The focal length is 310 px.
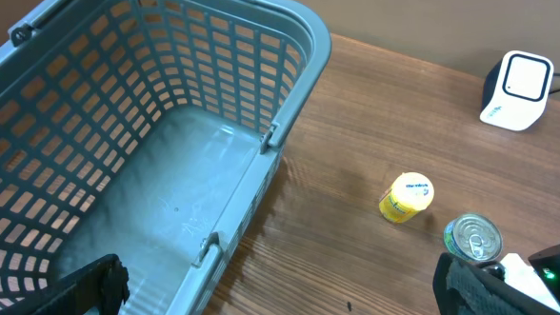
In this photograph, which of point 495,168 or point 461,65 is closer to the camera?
point 495,168

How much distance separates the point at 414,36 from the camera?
2.179ft

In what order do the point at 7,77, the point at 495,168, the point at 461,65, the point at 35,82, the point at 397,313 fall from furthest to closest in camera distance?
1. the point at 461,65
2. the point at 495,168
3. the point at 397,313
4. the point at 35,82
5. the point at 7,77

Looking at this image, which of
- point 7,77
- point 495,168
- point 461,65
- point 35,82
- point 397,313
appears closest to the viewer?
point 7,77

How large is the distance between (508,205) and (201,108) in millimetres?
565

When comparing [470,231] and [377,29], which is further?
[377,29]

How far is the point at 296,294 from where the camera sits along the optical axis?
0.46 meters

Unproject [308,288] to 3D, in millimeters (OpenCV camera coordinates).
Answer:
(43, 199, 464)

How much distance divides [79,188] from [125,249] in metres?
0.11

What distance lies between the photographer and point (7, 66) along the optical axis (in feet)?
1.00

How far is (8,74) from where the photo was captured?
1.016 ft

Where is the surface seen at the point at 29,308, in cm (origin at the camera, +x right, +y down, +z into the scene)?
(-5.1, 3.1, 6.2)

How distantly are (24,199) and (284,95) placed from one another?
0.36 m

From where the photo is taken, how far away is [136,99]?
47.9 cm

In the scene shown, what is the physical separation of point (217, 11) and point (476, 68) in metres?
0.58

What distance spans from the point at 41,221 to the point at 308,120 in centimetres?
45.4

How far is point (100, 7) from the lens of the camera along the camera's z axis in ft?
1.22

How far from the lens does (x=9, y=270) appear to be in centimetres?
37.0

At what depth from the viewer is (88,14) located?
0.36 meters

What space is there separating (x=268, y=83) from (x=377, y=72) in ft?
1.11

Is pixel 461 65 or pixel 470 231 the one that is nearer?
pixel 470 231

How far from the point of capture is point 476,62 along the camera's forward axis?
65.8 centimetres

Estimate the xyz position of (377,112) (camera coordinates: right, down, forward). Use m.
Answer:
(0.195, -0.089, 0.617)
